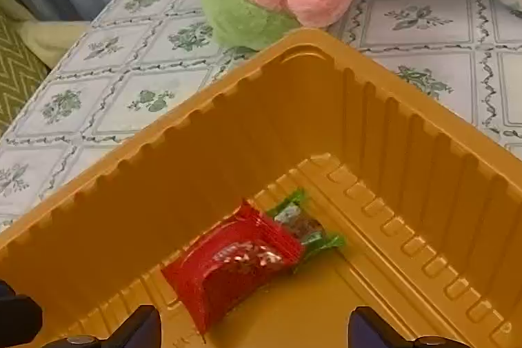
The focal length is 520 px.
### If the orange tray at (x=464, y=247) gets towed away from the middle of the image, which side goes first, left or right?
Right.

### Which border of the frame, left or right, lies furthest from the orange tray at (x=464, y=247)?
Left.

